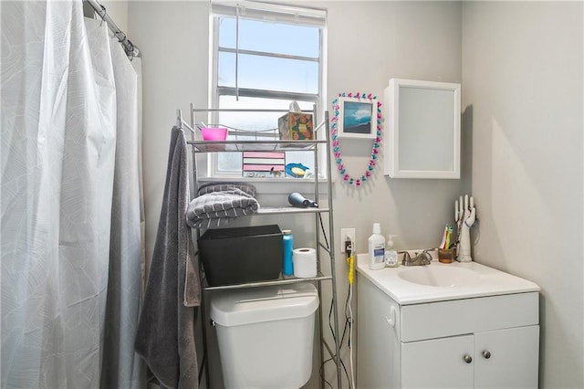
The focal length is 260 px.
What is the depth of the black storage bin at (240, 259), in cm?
102.5
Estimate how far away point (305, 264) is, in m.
1.115
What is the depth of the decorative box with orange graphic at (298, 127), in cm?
112.9
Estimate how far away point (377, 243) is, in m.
1.320
